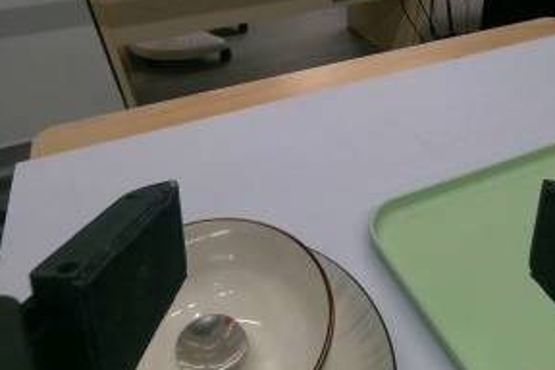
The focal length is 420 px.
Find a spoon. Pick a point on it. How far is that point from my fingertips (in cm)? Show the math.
Where the fingertips would meet: pixel (350, 205), depth ~ 11.4 cm
Spoon: pixel (212, 342), depth ~ 22.0 cm
Forward = object depth - fingertip depth = 22.0 - 11.4 = 10.6 cm
Right of the fingertips ~ -6.3 cm
Down from the fingertips ~ 8.0 cm
Distance = sqrt(forward**2 + right**2 + down**2) = sqrt(10.6**2 + (-6.3)**2 + 8.0**2) = 14.7 cm
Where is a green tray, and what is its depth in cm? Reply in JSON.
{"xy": [451, 230], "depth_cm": 31.3}
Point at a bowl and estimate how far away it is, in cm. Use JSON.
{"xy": [255, 274], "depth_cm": 23.2}
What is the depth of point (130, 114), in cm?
48.7
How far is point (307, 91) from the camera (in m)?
0.52
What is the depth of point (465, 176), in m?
0.35
